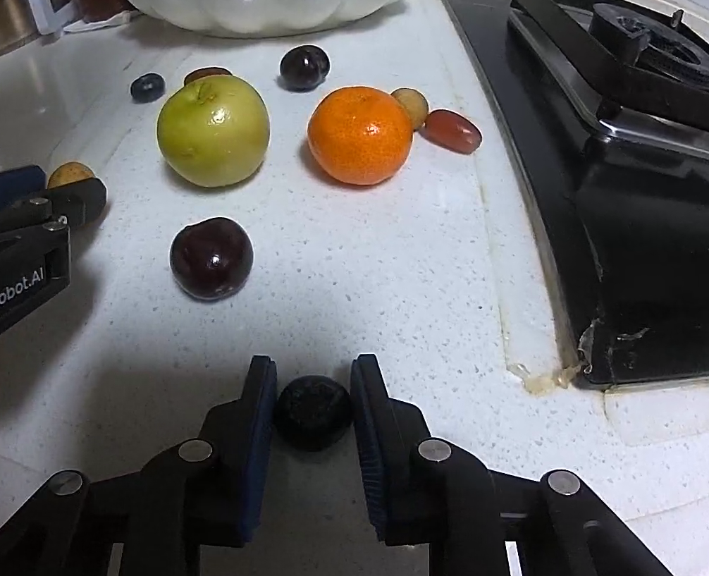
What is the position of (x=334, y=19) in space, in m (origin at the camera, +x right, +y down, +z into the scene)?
(-0.011, -0.195, 0.275)

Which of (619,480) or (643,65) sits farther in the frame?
(643,65)

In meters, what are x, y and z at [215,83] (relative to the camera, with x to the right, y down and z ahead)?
(-0.056, -0.083, 0.157)

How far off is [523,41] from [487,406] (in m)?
0.30

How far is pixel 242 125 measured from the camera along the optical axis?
6.15 inches

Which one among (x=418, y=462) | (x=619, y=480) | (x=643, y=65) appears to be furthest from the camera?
(x=643, y=65)

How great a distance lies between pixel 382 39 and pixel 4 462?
33.9 centimetres

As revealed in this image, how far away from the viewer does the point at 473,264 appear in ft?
0.54

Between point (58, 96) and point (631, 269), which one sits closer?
point (631, 269)

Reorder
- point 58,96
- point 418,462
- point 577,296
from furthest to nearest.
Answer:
point 58,96 > point 577,296 > point 418,462

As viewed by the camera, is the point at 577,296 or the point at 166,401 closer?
the point at 166,401

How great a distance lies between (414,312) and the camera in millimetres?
150

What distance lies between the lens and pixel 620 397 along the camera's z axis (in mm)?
131

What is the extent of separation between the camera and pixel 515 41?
296mm

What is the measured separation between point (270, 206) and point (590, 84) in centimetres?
19.5

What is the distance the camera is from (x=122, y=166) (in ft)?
0.63

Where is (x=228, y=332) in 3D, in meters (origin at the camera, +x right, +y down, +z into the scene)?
(-0.042, 0.015, 0.142)

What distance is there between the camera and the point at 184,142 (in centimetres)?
15.3

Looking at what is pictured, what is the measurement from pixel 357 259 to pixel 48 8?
0.43 metres

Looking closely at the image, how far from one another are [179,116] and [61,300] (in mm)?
88

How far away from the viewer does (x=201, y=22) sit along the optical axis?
253 mm

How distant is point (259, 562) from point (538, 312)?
0.406 feet

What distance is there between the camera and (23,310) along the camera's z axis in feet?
0.27
